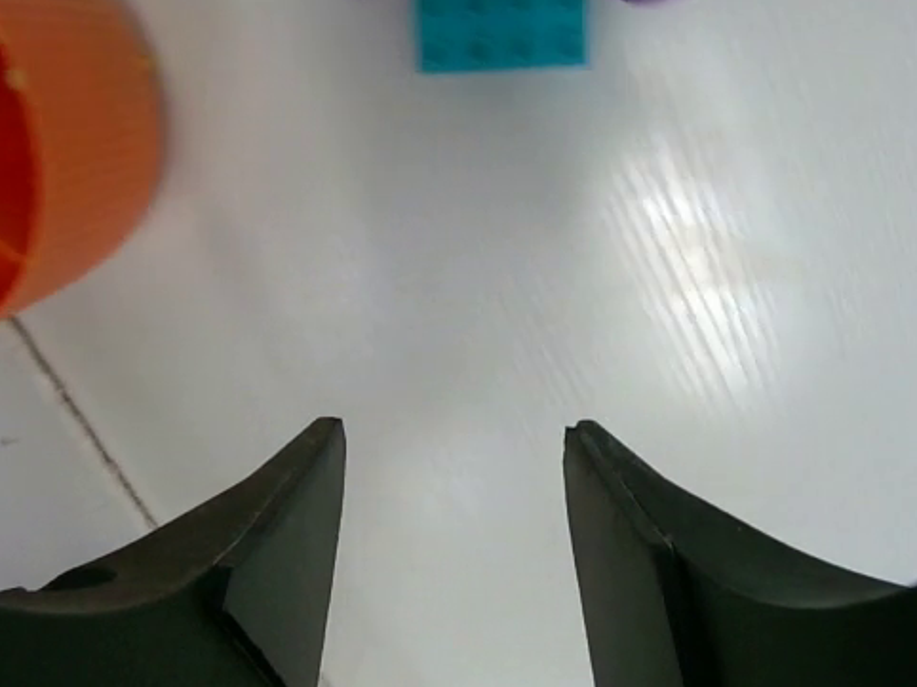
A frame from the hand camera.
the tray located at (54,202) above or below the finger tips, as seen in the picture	above
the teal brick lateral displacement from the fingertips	right by 1.8 cm
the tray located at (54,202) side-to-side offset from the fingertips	left by 12.8 cm
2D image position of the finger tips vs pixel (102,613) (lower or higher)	higher
